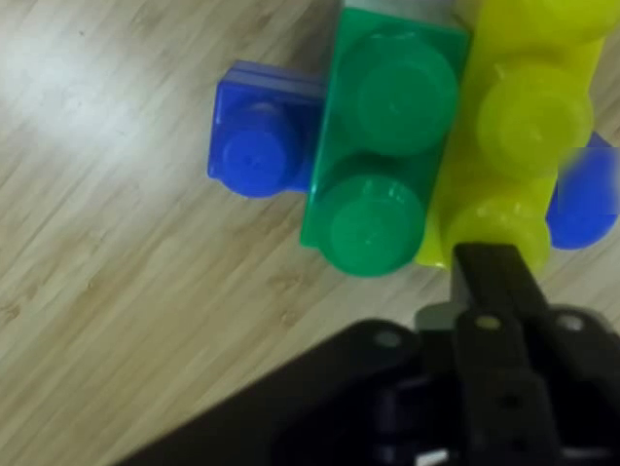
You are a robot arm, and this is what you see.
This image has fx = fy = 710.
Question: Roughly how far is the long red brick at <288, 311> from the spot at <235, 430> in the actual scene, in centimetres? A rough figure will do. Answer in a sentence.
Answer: I don't see a long red brick.

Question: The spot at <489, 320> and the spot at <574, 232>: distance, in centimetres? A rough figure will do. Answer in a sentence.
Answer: Between the spot at <489, 320> and the spot at <574, 232>, the distance is 9 cm.

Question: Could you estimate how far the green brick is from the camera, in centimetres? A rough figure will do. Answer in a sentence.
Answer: The camera sees the green brick at a depth of 17 cm.

